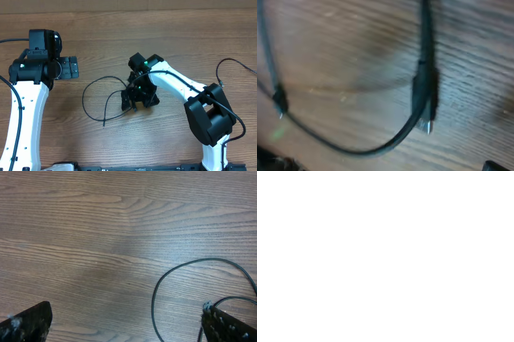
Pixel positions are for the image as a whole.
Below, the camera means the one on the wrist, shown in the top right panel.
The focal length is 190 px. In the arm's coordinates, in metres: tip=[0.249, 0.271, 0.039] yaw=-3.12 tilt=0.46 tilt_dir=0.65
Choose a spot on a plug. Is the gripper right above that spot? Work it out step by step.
Plug: pixel (425, 92)
Going straight down, the gripper lands at: (415, 116)
Offset right in the image ≈ 0.005 m
Offset up in the image ≈ 0.022 m
Image right, in the arm's axes = (cos(yaw), sin(yaw)) = (cos(-3.12), sin(-3.12)) = (-1.000, -0.022)
Image up, in the arm's axes = (-sin(yaw), cos(yaw)) = (0.022, -1.000)
Move = offset right × image right + offset up × image up = 0.005 × (-1.000, -0.022) + 0.022 × (0.022, -1.000) = (-0.005, -0.022) m
Goal = tip + move = (0.249, 0.271) + (-0.005, -0.022) = (0.244, 0.249) m
Length of the move = √((-0.005)² + (-0.022)²) = 0.023 m
Lined up (within 0.02 m)? 0.023 ≥ 0.02, so no
